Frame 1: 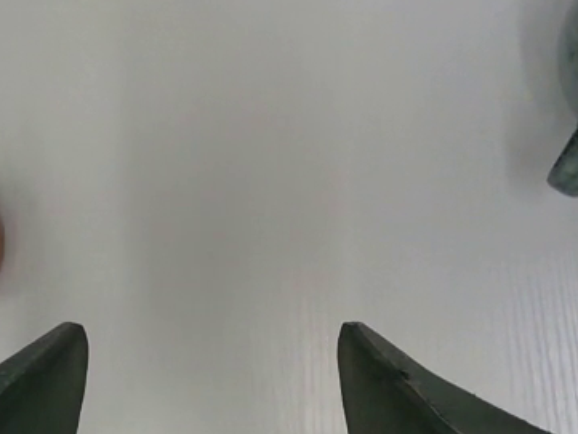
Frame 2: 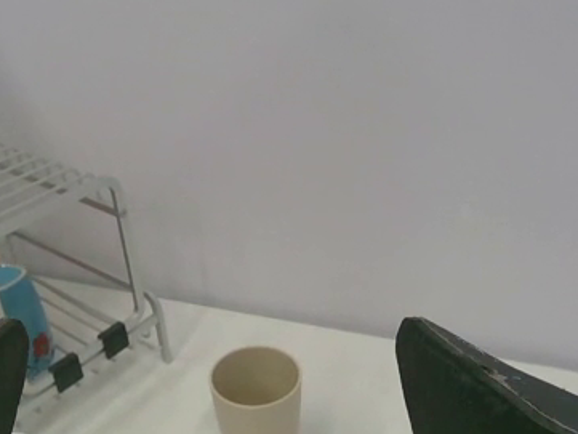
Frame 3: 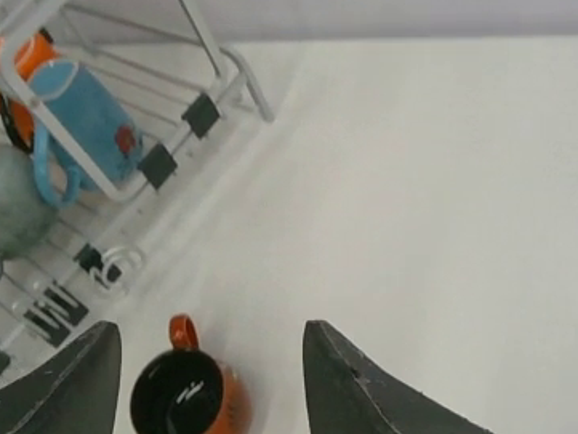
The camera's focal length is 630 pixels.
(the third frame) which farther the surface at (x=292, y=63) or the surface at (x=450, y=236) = the surface at (x=292, y=63)
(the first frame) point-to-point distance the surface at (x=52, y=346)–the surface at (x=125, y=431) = 11 inches
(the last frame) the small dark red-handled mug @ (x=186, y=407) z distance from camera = 18 inches
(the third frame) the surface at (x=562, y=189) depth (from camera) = 19 inches
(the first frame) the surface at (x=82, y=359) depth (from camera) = 5 inches
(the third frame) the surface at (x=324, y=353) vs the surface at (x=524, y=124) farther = the surface at (x=524, y=124)
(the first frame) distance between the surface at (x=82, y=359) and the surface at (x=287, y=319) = 9 inches
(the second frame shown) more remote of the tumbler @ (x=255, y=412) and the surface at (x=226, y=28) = the surface at (x=226, y=28)
